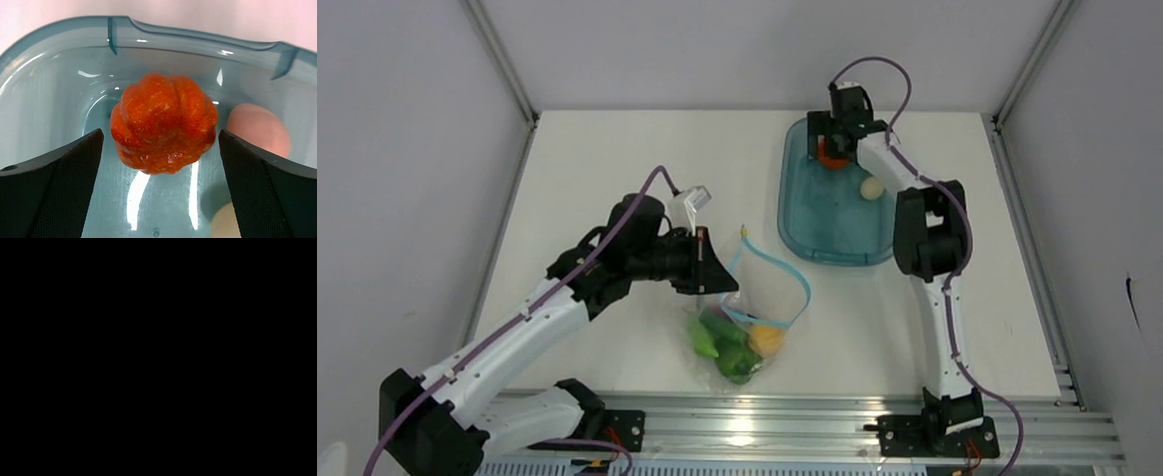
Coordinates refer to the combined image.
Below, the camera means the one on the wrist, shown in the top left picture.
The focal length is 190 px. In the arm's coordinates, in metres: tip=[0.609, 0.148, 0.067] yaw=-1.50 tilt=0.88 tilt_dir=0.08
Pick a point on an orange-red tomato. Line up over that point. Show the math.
Orange-red tomato: pixel (164, 130)
Where the gripper would land: (159, 142)
Offset right in the picture ≈ 0.004 m
Offset up in the picture ≈ 0.011 m
Picture right, in the arm's axes = (cos(yaw), sin(yaw)) = (cos(-1.50), sin(-1.50)) = (0.071, -0.997)
Picture up, in the arm's axes = (-sin(yaw), cos(yaw)) = (0.997, 0.071)
Move = offset right * picture right + offset up * picture up = 0.004 * (0.071, -0.997) + 0.011 * (0.997, 0.071) = (0.011, -0.003) m
Goal = tip + move = (0.609, 0.148) + (0.011, -0.003) = (0.620, 0.145) m
Distance to move = sqrt(0.011^2 + (-0.003)^2) = 0.011 m
Already lined up (within 0.02 m)? 0.011 < 0.02, so yes
